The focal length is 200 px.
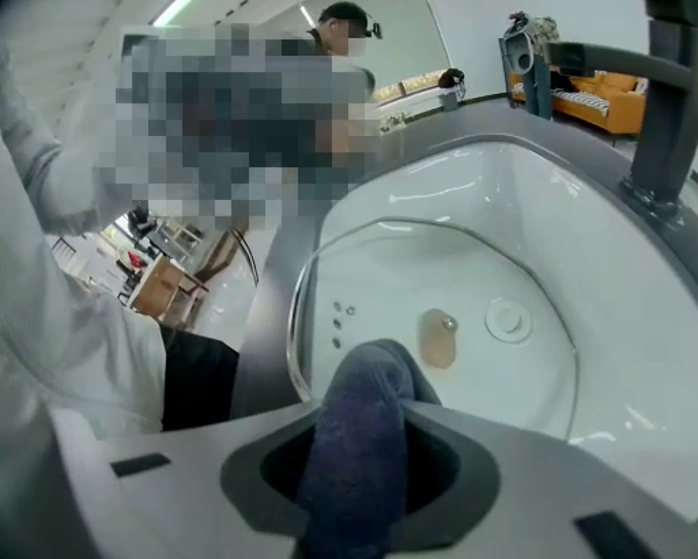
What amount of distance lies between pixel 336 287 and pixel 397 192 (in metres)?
0.18

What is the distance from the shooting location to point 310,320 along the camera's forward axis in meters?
0.19

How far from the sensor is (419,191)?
0.971ft

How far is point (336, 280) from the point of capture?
246 millimetres

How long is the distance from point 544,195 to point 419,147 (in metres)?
0.20

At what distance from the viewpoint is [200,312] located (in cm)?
219.0

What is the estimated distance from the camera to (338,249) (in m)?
0.28

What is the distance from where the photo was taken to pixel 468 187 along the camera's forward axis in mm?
279

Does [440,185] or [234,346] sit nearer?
[440,185]

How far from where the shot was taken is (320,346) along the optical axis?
18.1cm

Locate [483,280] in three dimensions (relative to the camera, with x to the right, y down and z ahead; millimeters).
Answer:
(198, -1, 266)

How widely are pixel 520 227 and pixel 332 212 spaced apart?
0.28 meters

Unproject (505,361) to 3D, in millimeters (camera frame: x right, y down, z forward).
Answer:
(195, 100, 203)

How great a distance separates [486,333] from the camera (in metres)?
0.23

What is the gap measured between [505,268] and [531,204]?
0.329 ft

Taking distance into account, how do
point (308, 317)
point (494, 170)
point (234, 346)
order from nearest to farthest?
point (308, 317) < point (494, 170) < point (234, 346)

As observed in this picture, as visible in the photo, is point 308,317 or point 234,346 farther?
point 234,346

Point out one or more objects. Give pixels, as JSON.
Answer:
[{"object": "dark blue cloth", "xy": [353, 456]}, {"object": "lid", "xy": [369, 279]}]
